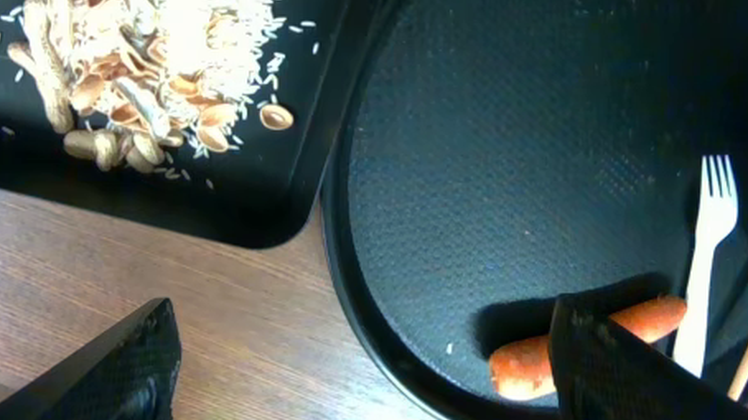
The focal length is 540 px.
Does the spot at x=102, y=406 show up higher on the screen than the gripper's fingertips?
No.
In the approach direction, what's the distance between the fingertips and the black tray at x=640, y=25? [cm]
Still 22.2 cm.
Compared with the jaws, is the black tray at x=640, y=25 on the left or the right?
Right, no doubt.
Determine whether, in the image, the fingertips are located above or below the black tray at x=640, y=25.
The fingertips appear below the black tray at x=640, y=25 in the image.
